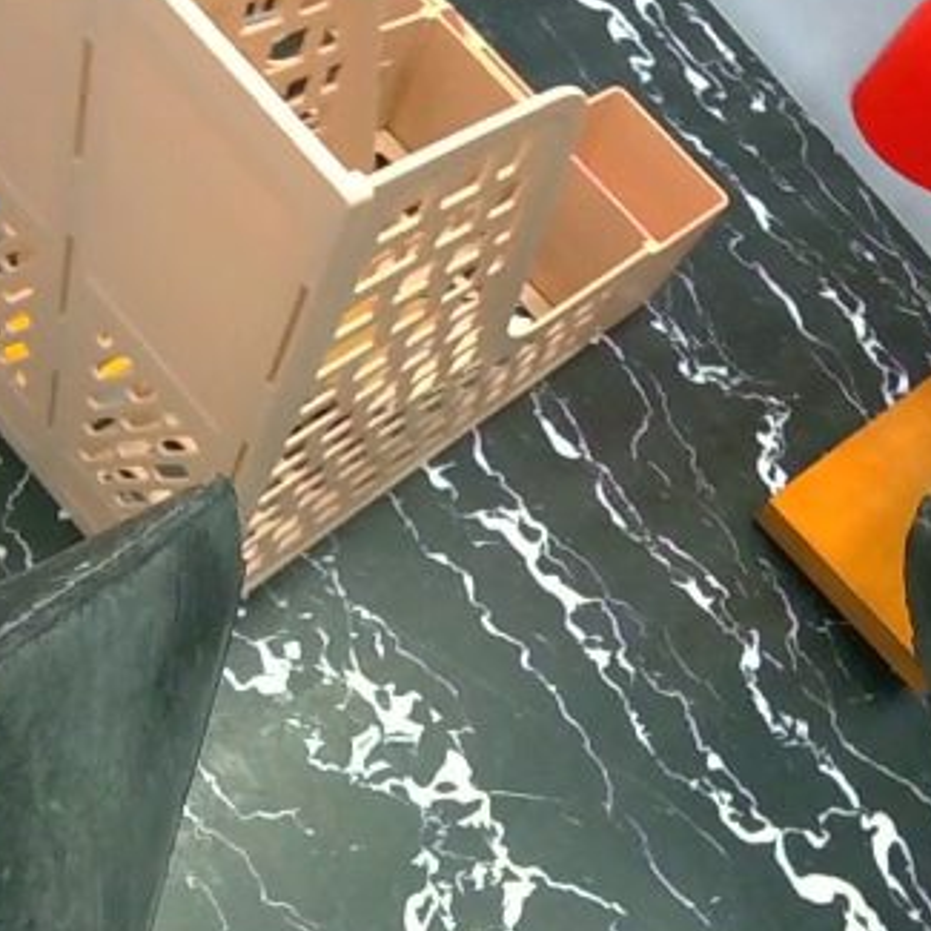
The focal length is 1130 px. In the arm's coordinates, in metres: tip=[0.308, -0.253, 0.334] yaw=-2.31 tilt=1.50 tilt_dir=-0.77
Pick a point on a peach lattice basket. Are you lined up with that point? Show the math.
Peach lattice basket: pixel (95, 61)
Where the gripper would land if it went straight down: (179, 914)
Offset right in the image ≈ -0.085 m
Offset up in the image ≈ 0.138 m
Image right, in the arm's axes = (cos(yaw), sin(yaw)) = (cos(-2.31), sin(-2.31)) = (-0.674, -0.739)
Image up, in the arm's axes = (-sin(yaw), cos(yaw)) = (0.739, -0.674)
Move = offset right * image right + offset up * image up = -0.085 * (-0.674, -0.739) + 0.138 * (0.739, -0.674) = (0.159, -0.030) m
New position = tip + move = (0.308, -0.253) + (0.159, -0.030) = (0.467, -0.283) m
Distance to move = sqrt(0.159^2 + (-0.030)^2) = 0.162 m
Lined up (within 0.02 m)? 0.162 >= 0.02, so no
